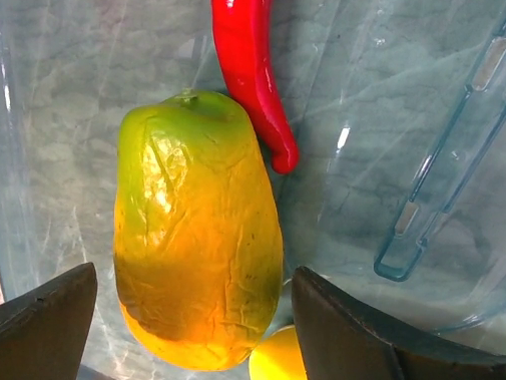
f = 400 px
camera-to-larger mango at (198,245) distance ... 12 centimetres
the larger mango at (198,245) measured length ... 10 centimetres
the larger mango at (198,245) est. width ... 6 centimetres
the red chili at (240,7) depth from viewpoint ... 11 centimetres
